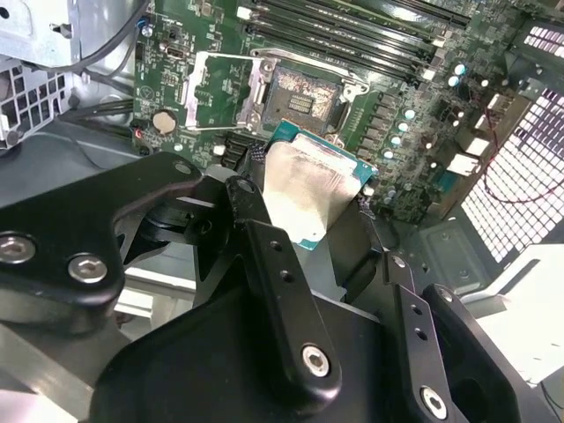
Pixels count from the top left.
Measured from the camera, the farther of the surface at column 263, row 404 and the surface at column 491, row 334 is the surface at column 491, row 334.
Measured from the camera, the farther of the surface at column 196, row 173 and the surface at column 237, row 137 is the surface at column 237, row 137.
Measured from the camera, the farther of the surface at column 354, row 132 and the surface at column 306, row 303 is the surface at column 354, row 132.
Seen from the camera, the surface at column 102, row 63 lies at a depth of 30.5 cm.
